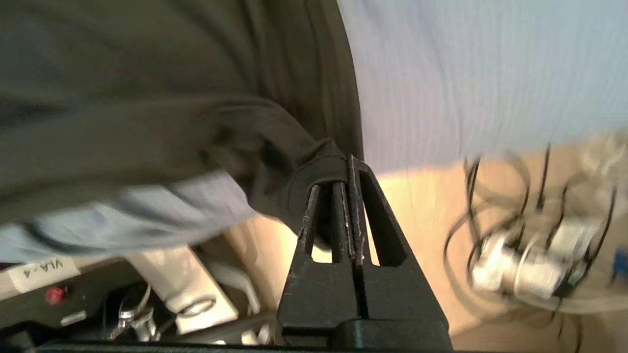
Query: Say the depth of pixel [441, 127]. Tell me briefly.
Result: Pixel [441, 127] sits about 8.8 inches away.
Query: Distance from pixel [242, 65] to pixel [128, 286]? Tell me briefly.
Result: Somewhere around 21.3 inches.
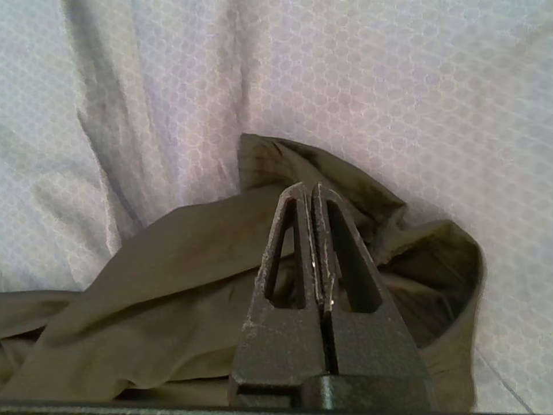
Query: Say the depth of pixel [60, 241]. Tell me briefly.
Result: Pixel [60, 241] sits about 10.3 inches away.
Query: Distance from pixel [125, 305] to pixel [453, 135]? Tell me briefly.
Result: Somewhere around 8.1 inches.
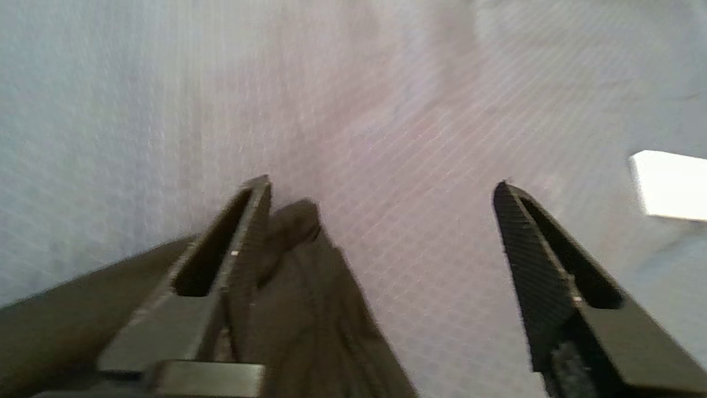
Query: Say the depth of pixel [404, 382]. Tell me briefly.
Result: Pixel [404, 382] sits about 7.0 inches away.
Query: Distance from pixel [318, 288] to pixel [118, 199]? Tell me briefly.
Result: Somewhere around 4.3 inches.
